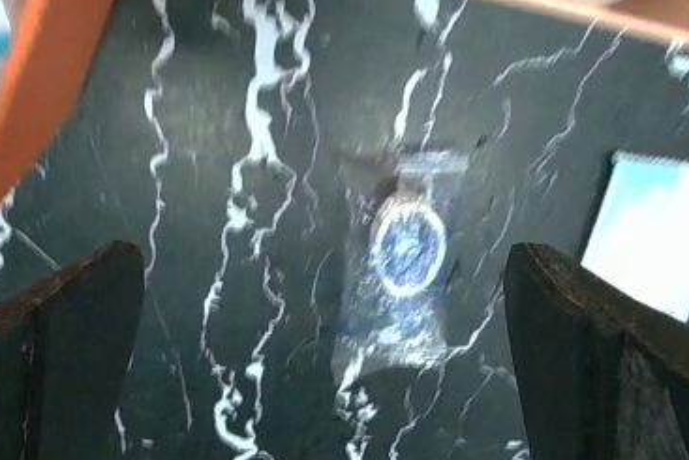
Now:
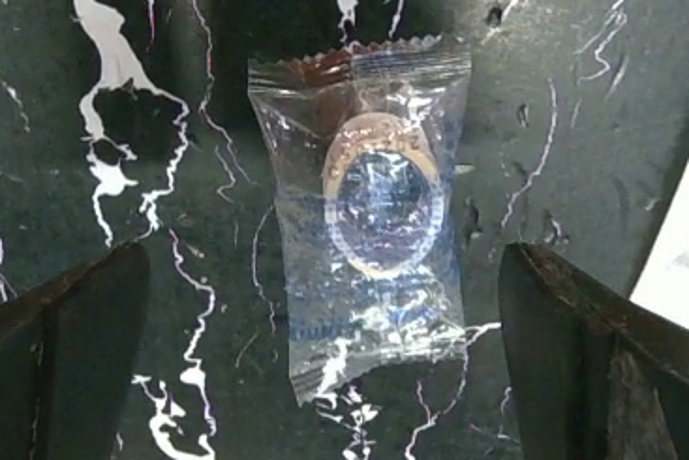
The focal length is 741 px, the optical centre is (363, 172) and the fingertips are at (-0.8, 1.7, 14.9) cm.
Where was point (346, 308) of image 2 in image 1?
[375, 317]
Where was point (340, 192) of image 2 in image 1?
[383, 233]
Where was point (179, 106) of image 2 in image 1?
[291, 175]
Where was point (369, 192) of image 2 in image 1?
[401, 236]
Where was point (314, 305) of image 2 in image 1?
[354, 313]
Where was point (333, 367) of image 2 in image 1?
[352, 369]
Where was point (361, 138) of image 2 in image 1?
[401, 201]
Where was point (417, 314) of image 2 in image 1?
[417, 329]
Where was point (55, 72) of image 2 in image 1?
[222, 147]
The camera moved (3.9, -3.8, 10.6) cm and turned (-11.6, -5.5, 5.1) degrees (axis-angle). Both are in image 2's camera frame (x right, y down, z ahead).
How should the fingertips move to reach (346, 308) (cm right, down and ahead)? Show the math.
Match in image 1: (375, 317)
Lens distortion: small
Without the rotation = (375, 317) rotated by (11.6, 5.5, -5.1) degrees = (452, 161)
Parallax in y = 161 - 308 = -147 px
Pixels from centre = 161 - 172 = -11 px
Depth = (focal length * move down - pixels from centre * move ahead) / parallax = (741 * (-3.8) - (-11) * 10.6) / (-147) = (-2815.8 - (-116.6)) / (-147) = -2699.2 / (-147) = 18.4 cm
Right of the camera = (x - centre x) * depth / focal length = (346 - 363) * 18.4 / 741 = -0.4 cm
Down from the camera = (y - centre y) * depth / focal length = (308 - 172) * 18.4 / 741 = 3.4 cm
From the fingertips = (right, down, depth) - fingertips = (-0.4, 3.4, 18.4) - (-0.8, 1.7, 14.9) = (0.4, 1.7, 3.5) cm
If I closed now, would that point be between the fingertips? no
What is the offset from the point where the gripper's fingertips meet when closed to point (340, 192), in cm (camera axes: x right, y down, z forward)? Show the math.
Match in image 1: (383, 233)
Lens distortion: small
Without the rotation = (383, 233) rotated by (11.6, 5.5, -5.1) degrees = (454, 77)
Parallax in y = 77 - 192 = -115 px
Pixels from centre = 77 - 172 = -95 px
Depth = (focal length * move down - pixels from centre * move ahead) / parallax = (741 * (-3.8) - (-95) * 10.6) / (-115) = (-2815.8 - (-1007)) / (-115) = -1808.8 / (-115) = 15.7 cm
Right of the camera = (x - centre x) * depth / focal length = (340 - 363) * 15.7 / 741 = -0.5 cm
Down from the camera = (y - centre y) * depth / focal length = (192 - 172) * 15.7 / 741 = 0.4 cm
From the fingertips = (right, down, depth) - fingertips = (-0.5, 0.4, 15.7) - (-0.8, 1.7, 14.9) = (0.3, -1.3, 0.8) cm
If I closed now, would that point be between the fingertips? maybe
